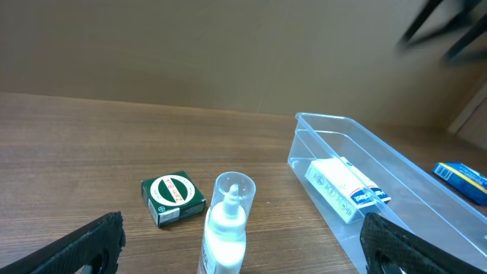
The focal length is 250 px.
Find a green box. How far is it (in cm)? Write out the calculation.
Pixel: (173, 197)
Opposite edges: (147, 204), (196, 187)
Size in pixels = sqrt((196 - 147)^2 + (204 - 187)^2) = 52 px
Physical size ≈ 6.5 cm
Distance = focal length * physical size / size in pixels = 250 * 6.5 / 52 = 31.2 cm
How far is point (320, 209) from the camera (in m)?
0.379
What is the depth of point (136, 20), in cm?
48.8
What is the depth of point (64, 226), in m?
0.273
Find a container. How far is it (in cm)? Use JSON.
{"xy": [424, 208], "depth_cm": 33.9}
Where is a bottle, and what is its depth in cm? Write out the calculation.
Pixel: (224, 243)
Opposite edges: (206, 220), (245, 227)
Size in pixels = sqrt((245 - 206)^2 + (227 - 220)^2) = 40 px
Physical size ≈ 3.1 cm
Distance = focal length * physical size / size in pixels = 250 * 3.1 / 40 = 19.4 cm
